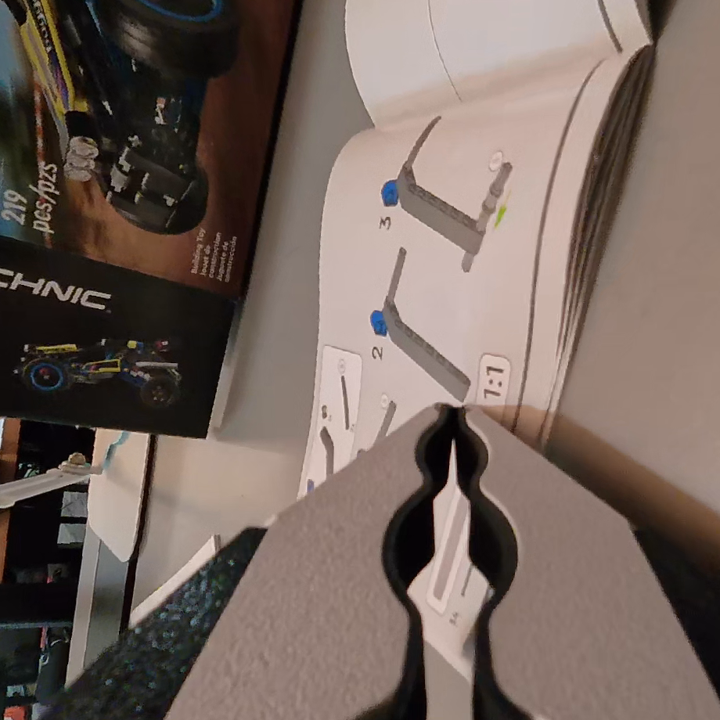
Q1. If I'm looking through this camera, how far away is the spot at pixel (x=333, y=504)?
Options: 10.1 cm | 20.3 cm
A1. 10.1 cm

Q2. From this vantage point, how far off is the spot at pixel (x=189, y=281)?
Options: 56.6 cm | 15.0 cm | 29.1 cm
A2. 29.1 cm

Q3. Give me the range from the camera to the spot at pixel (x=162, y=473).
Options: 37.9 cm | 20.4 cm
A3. 37.9 cm

